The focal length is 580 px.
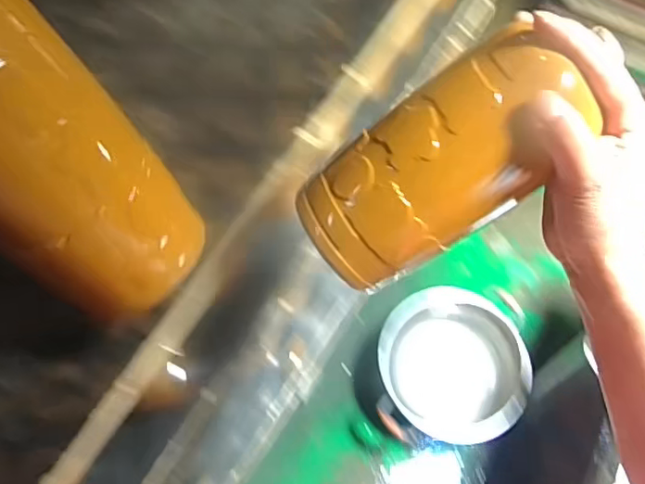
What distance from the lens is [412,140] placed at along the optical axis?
0.298 m

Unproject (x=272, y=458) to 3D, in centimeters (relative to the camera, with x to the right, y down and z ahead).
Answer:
(-11.0, 49.1, 132.2)

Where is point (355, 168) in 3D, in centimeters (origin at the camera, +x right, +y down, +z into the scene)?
(1.8, -4.0, 31.5)

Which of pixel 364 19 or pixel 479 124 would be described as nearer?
pixel 479 124

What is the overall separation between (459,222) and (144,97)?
25.7cm

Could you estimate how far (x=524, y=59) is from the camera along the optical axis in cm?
27.8

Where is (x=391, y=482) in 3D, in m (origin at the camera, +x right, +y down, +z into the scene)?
(0.163, 0.561, 1.333)

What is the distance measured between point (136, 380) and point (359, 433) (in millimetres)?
1101

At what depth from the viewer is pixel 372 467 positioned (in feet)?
4.423

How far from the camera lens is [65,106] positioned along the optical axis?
256 mm

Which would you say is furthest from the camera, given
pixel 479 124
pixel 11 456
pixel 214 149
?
pixel 214 149

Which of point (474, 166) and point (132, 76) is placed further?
point (132, 76)

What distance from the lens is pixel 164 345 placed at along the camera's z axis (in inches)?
14.33

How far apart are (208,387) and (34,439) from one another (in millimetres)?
220

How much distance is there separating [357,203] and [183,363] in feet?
0.964

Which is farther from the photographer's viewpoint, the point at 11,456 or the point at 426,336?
the point at 426,336

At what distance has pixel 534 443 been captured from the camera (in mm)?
1211

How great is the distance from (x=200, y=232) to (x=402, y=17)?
0.275 metres

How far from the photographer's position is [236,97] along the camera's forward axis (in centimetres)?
44.1

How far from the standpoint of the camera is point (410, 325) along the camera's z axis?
129.6 centimetres

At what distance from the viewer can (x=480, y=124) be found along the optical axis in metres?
0.284

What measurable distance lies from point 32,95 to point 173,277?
10.2cm

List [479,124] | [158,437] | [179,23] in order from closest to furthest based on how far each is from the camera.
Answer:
[479,124], [179,23], [158,437]
